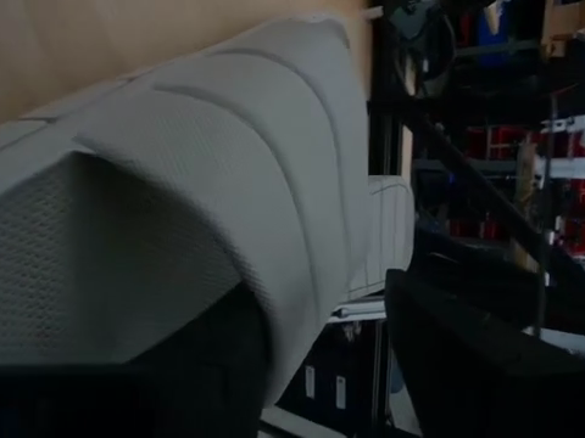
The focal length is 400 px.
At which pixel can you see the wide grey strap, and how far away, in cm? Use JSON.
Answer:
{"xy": [219, 183], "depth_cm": 8.3}

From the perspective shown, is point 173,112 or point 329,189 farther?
point 329,189

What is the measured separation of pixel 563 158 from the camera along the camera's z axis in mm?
1890

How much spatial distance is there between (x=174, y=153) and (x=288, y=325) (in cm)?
4.7

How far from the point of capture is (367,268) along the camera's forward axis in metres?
0.322

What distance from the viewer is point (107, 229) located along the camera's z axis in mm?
108

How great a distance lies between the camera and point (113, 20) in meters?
0.135

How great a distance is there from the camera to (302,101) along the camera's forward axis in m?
0.117

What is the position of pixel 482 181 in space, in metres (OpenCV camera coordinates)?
(0.202, -0.040, 0.420)

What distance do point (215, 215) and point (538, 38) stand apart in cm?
472.9

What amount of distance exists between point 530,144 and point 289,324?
2.279m

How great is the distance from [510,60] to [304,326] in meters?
4.662

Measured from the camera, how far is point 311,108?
4.74 inches

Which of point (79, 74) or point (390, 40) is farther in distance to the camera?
point (390, 40)

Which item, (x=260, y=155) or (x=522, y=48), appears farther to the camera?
(x=522, y=48)

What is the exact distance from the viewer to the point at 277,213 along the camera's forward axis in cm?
9.5

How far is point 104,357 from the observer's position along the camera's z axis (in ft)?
0.369

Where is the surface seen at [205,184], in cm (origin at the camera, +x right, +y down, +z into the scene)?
(-1.8, -0.7, 8.1)
